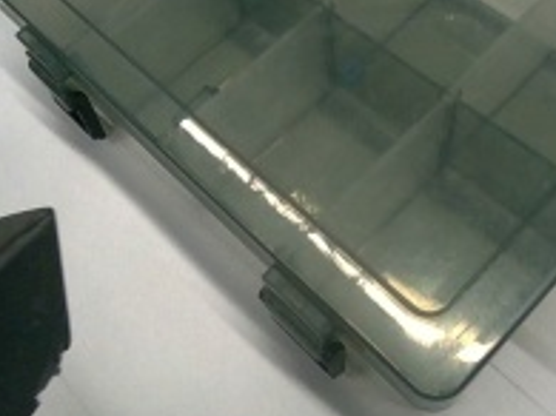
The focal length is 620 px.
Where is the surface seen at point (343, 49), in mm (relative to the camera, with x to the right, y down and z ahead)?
(21, -50, 194)

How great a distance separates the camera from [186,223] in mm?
209

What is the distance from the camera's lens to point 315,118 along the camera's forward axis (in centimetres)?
21.5

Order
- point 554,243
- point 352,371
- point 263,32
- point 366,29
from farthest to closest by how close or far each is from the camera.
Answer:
point 263,32 → point 366,29 → point 352,371 → point 554,243

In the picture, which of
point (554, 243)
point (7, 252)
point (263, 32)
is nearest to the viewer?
point (7, 252)

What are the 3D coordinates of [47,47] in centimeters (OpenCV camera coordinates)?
(-7.2, -5.0, 19.5)

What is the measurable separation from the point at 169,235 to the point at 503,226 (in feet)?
0.35

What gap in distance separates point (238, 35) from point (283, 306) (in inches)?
4.76

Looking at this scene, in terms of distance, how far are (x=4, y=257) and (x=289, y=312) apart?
0.297 feet

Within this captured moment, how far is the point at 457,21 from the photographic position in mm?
222

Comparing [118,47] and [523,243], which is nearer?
[523,243]

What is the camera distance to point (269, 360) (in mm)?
186

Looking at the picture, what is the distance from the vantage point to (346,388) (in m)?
0.18

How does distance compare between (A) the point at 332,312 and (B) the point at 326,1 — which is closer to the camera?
(A) the point at 332,312

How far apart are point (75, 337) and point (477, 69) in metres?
0.15

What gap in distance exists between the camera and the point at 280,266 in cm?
14.9

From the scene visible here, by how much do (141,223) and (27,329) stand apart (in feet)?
0.43

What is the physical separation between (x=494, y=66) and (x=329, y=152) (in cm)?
6.1

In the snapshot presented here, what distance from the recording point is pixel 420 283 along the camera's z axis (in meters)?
0.18

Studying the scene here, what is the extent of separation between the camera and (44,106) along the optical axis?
0.24 m

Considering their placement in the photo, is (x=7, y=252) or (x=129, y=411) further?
(x=129, y=411)

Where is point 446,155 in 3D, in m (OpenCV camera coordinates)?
(0.052, -0.016, 0.189)

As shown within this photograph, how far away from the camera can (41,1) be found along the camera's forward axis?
19.8cm
